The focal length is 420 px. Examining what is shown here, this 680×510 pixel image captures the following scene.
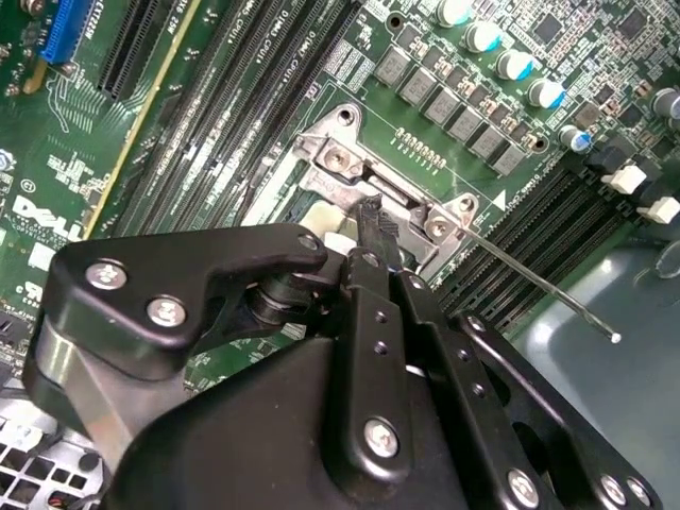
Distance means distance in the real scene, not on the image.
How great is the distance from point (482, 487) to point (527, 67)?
0.118m

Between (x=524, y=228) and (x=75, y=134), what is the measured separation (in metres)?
0.168

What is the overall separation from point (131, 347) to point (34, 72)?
10.8 centimetres

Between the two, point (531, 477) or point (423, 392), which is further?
point (423, 392)

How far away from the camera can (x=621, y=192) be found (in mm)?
143

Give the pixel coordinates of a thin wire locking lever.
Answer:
[542, 283]

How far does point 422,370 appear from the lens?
0.098 metres

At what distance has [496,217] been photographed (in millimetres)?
162

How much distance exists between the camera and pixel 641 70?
13.7 cm

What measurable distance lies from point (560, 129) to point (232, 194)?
11.9 cm

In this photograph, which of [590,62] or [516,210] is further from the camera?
[516,210]

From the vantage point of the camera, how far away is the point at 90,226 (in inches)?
6.32

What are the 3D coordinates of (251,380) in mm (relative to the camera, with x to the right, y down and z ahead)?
(-15, 22, 72)

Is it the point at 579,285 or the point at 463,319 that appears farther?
the point at 579,285

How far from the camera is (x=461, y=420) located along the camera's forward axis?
0.258 feet

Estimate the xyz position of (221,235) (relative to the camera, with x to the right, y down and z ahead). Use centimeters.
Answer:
(-2.8, -0.4, 10.0)

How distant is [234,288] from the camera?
98 millimetres

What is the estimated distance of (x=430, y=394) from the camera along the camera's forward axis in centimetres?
9.1
